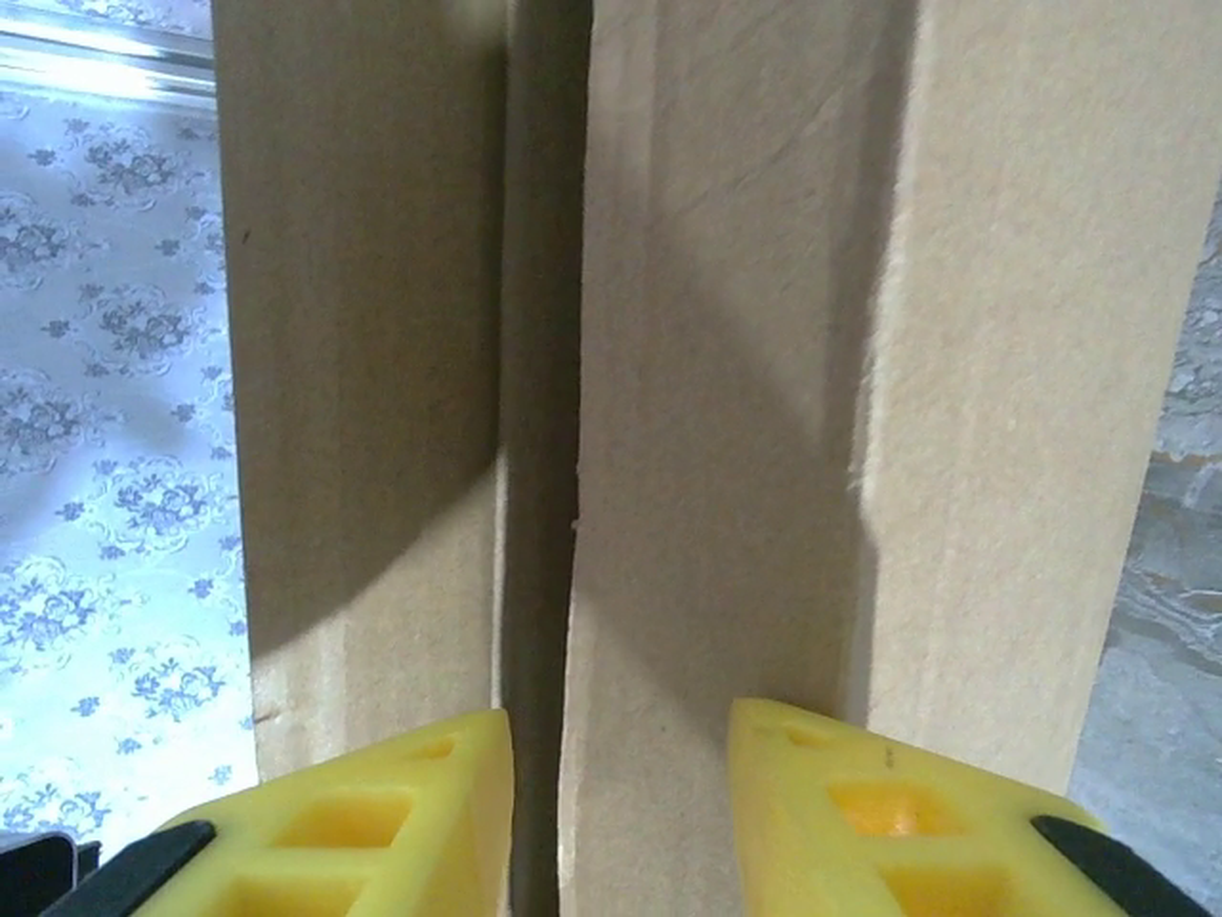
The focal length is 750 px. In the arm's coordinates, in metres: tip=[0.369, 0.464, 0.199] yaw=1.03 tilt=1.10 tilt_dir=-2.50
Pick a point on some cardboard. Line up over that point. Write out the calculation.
Cardboard: pixel (892, 234)
Where the gripper would land: (706, 718)
Error right in the picture ≈ 0.025 m
Error up in the picture ≈ 0.059 m
Picture right, in the arm's axes = (cos(yaw), sin(yaw)) = (cos(1.03), sin(1.03)) = (0.515, 0.857)
Picture up, in the arm's axes = (-sin(yaw), cos(yaw)) = (-0.857, 0.515)
Move = error right × picture right + error up × picture up = 0.025 × (0.515, 0.857) + 0.059 × (-0.857, 0.515) = (-0.038, 0.052) m
Target = tip + move = (0.369, 0.464) + (-0.038, 0.052) = (0.331, 0.516) m
Length of the move = √((-0.038)² + 0.052²) = 0.064 m
Lined up before the move (within 0.02 m)? 0.064 ≥ 0.02, so no
